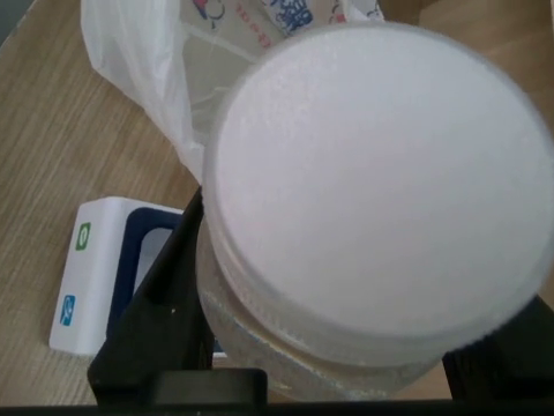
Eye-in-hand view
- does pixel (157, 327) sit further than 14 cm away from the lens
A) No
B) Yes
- A
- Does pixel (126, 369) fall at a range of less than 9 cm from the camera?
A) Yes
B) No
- A
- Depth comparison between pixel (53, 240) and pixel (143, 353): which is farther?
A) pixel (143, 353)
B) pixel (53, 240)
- B
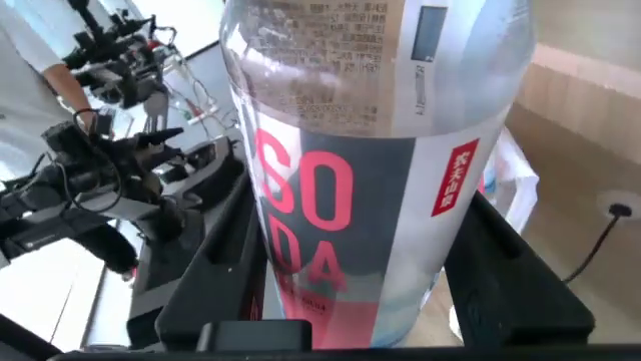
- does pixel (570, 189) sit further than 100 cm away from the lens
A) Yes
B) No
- B
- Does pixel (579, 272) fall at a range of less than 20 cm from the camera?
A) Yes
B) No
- B
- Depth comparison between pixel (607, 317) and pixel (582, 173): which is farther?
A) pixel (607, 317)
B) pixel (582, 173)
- B
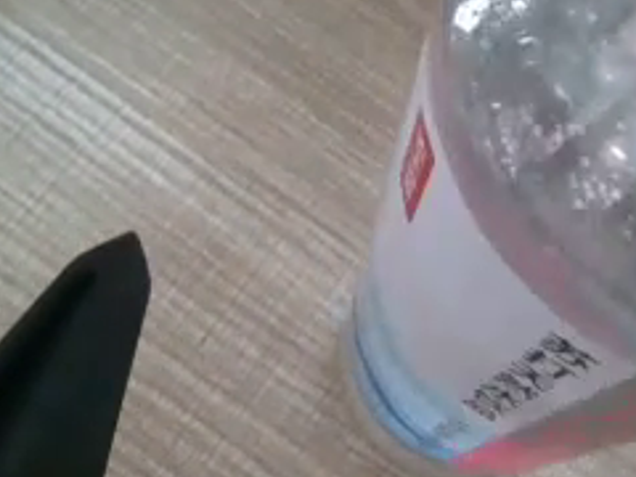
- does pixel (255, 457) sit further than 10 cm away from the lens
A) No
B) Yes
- B
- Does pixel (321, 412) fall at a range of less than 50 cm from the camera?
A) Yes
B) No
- A
